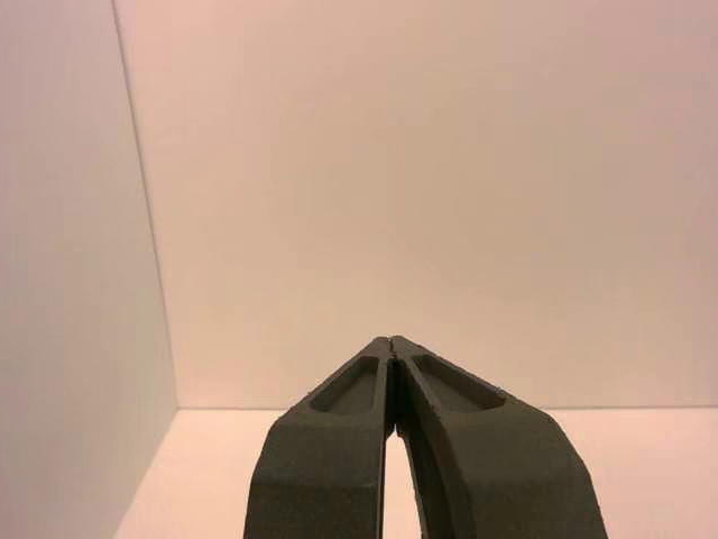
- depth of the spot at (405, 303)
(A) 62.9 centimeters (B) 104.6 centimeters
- A
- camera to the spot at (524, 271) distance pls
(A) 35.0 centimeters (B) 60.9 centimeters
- B
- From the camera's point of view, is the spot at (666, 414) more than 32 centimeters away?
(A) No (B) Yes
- B
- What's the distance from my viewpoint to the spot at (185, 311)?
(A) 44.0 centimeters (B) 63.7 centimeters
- B
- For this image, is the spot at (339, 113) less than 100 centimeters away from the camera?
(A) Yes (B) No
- A
